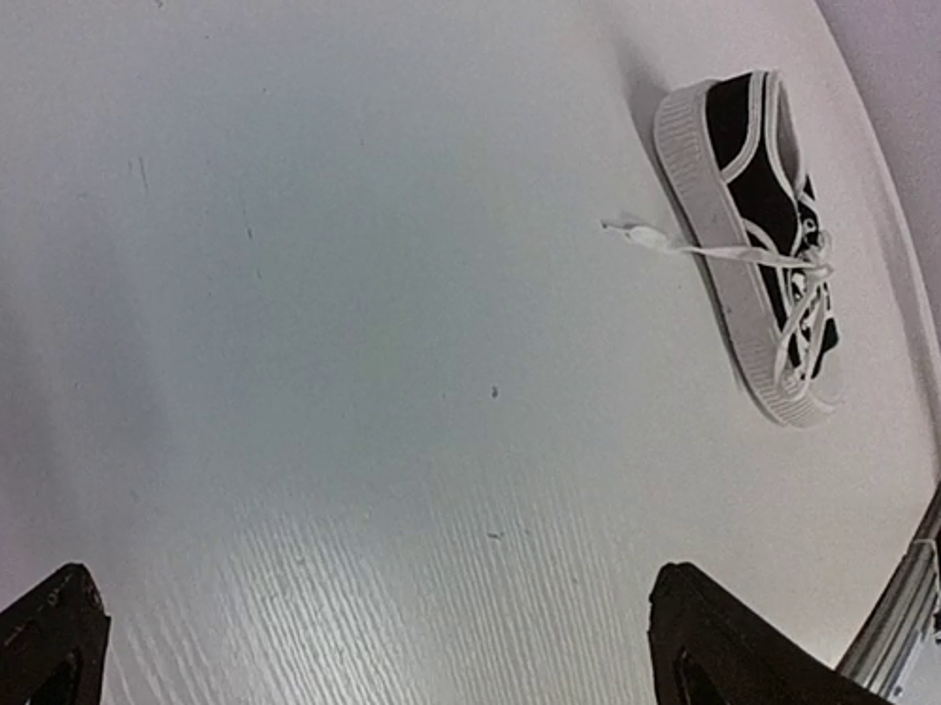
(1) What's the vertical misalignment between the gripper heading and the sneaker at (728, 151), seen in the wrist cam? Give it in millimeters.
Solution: up 13
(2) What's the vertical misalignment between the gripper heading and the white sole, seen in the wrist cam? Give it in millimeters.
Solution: up 12
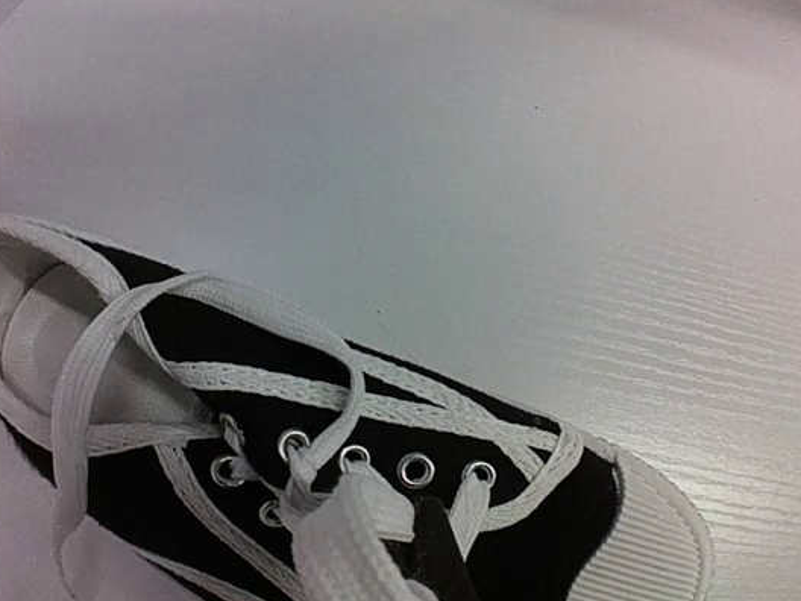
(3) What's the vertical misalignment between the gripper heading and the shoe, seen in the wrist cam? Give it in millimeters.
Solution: up 5
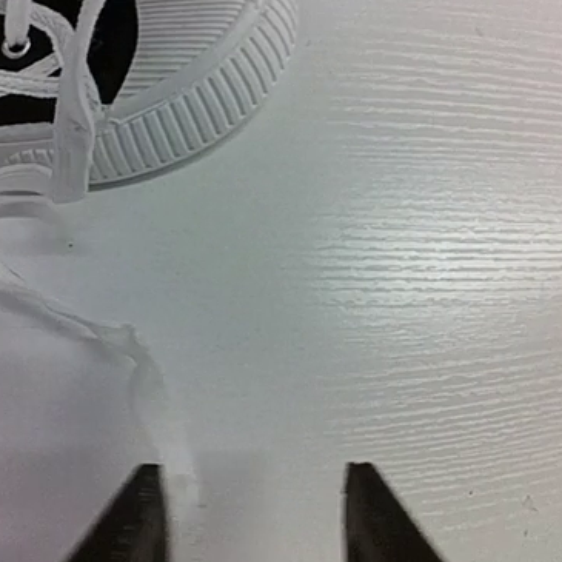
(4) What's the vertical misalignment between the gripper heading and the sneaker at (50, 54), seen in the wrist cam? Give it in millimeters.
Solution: up 71
